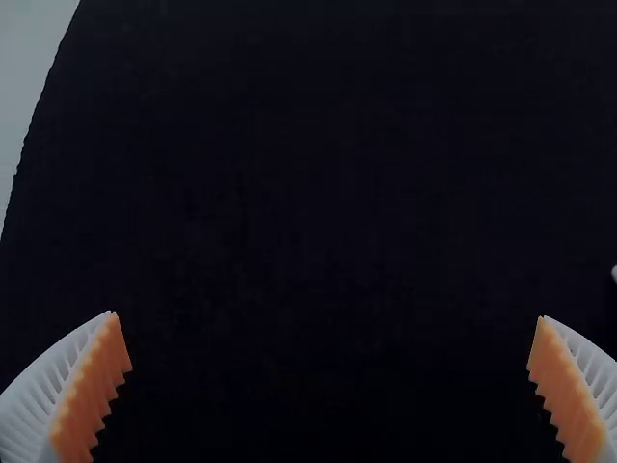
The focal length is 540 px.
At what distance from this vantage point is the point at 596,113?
346mm

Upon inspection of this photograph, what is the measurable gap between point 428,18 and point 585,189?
0.708ft

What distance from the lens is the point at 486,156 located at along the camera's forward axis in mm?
306

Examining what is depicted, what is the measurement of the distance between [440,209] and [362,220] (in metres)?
0.043

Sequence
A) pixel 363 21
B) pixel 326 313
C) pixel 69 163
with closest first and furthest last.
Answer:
pixel 326 313 < pixel 69 163 < pixel 363 21

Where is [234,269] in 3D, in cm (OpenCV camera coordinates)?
(-4.6, 1.3, 25.0)

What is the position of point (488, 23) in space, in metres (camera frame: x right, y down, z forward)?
(0.140, -0.195, 0.422)

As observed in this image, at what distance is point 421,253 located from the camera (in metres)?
0.259

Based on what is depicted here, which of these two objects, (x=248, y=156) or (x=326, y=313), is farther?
(x=248, y=156)

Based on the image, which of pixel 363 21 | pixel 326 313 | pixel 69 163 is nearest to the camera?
pixel 326 313

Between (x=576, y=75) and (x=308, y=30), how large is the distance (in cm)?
22.4

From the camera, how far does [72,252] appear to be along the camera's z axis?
253mm

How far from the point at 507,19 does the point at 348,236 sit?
307 millimetres

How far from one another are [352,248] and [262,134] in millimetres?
99

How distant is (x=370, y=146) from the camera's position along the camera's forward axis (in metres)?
0.307

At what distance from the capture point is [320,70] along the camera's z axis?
357 mm

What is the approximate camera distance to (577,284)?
0.249 m

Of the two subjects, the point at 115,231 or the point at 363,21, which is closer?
the point at 115,231

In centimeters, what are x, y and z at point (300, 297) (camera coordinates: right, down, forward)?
(-1.5, 2.6, 24.2)

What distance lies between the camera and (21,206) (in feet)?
0.894

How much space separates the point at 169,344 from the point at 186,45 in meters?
0.258

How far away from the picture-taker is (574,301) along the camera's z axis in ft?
0.794

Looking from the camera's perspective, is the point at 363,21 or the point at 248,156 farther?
the point at 363,21
